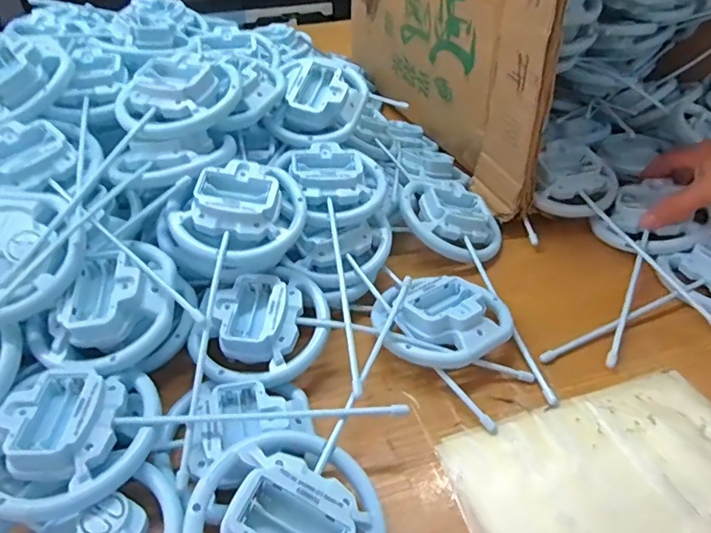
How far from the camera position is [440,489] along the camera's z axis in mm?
311

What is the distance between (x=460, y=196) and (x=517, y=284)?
0.10 metres

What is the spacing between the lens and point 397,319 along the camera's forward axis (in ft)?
1.27

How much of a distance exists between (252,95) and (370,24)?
0.37 metres

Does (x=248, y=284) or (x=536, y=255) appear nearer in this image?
(x=248, y=284)

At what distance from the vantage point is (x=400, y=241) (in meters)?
0.50

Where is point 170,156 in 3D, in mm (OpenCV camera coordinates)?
(-144, -86, 392)

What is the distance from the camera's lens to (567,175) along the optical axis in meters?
0.52

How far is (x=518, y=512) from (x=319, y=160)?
30.1 centimetres

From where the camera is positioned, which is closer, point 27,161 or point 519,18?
point 27,161

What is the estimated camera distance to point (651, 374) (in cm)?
38.3

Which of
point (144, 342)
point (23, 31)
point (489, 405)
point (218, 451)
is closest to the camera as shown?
point (218, 451)

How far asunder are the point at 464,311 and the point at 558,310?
0.11 m

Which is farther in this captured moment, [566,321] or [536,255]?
[536,255]

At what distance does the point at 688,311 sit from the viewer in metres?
0.43

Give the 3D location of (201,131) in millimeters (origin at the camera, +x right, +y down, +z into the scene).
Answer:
(-123, -107, 399)

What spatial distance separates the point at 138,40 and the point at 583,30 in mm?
454

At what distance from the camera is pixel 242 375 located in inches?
13.56

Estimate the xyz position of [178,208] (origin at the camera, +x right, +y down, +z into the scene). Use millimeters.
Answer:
(-135, -44, 382)

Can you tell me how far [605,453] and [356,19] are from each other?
2.297 ft

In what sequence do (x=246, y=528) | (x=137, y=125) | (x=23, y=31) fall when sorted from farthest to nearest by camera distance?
(x=23, y=31)
(x=137, y=125)
(x=246, y=528)

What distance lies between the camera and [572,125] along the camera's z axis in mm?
612

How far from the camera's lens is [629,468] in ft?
1.05
